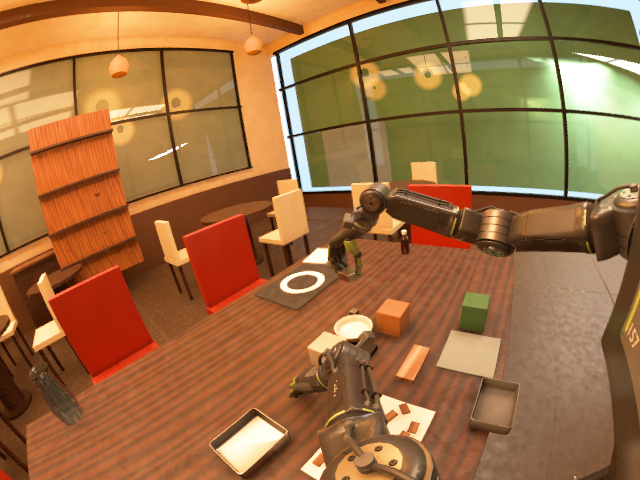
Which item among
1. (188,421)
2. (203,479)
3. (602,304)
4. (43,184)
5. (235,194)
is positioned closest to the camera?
(203,479)

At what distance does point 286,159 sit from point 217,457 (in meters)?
6.627

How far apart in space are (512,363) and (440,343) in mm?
1173

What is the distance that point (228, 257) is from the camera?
68.51 inches

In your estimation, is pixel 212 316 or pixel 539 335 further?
pixel 539 335

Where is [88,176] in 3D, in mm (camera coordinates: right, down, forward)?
(-2961, -812, 2527)

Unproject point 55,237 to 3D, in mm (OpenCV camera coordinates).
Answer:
(-3274, -31, 2234)

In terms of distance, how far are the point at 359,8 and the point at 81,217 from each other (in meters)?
5.809

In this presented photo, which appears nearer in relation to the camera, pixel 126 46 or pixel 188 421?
pixel 188 421

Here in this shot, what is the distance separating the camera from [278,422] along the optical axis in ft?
1.767

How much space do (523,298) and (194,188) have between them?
5.248 m

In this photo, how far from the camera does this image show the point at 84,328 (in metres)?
0.993

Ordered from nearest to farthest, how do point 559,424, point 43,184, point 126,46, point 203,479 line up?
point 203,479, point 559,424, point 43,184, point 126,46

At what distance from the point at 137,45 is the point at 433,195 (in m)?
5.384

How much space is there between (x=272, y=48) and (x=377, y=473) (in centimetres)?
722.4

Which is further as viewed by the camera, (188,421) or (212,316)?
(212,316)

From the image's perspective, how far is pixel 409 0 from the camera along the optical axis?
3300 millimetres

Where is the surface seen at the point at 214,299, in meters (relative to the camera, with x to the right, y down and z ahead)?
(-0.694, 0.391, 1.670)

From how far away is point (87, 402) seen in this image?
1.809ft

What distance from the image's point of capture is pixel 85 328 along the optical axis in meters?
0.998

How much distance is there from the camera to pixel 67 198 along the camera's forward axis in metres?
2.329

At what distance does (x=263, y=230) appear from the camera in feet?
17.078

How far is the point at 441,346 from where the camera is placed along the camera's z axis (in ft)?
2.249
